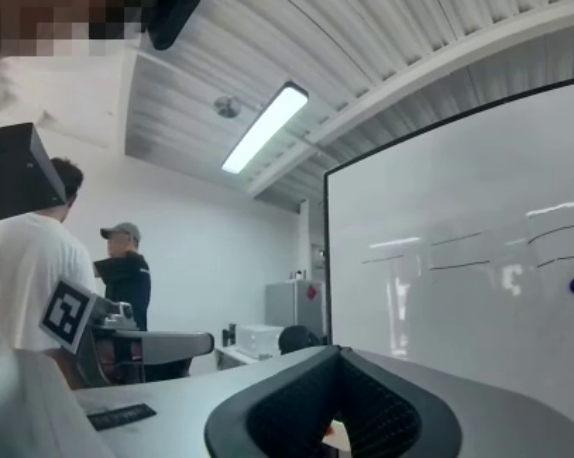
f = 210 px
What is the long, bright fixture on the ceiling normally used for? Lighting the room
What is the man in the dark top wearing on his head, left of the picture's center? A cap
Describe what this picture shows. Two people stand at the left of a white-walled room with a corrugated ceiling, while a large whiteboard fills the right side and dark gripper fingers show at the bottom.
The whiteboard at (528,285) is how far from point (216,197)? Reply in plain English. Going straight from point (216,197) to the whiteboard at (528,285) covers 314 centimetres.
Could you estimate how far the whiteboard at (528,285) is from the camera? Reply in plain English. Looking through the camera, the whiteboard at (528,285) is about 25 centimetres away.
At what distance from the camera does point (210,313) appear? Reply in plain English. Looking through the camera, point (210,313) is about 255 centimetres away.
